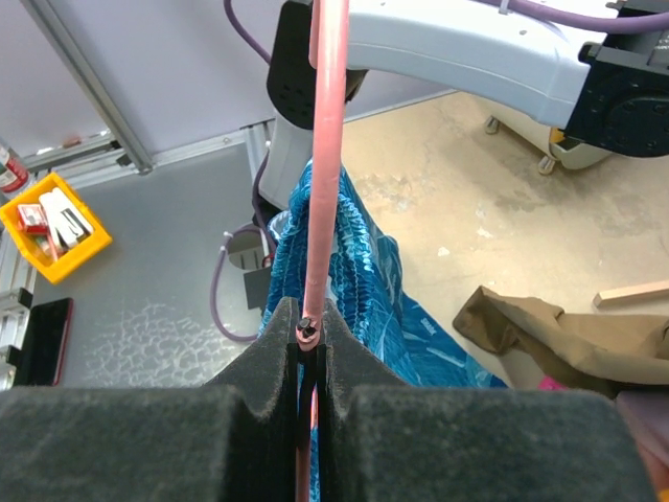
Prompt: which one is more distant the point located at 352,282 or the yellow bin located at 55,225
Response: yellow bin

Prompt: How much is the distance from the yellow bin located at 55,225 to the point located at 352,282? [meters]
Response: 0.713

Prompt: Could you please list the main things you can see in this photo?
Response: I can see a white and black robot arm, a gripper holding a pink strand, shiny blue material, a small yellow bin with items in it, a dark phone-like object, a purple cable and some brown fabric.

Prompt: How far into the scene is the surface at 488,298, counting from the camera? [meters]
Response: 0.587

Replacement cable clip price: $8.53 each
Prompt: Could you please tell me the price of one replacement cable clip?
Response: One replacement cable clip costs $8.53.

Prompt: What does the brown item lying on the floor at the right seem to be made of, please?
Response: Fabric

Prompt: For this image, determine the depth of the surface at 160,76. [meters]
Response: 0.789

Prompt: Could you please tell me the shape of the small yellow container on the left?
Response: It is roughly rectangular, with an open top.

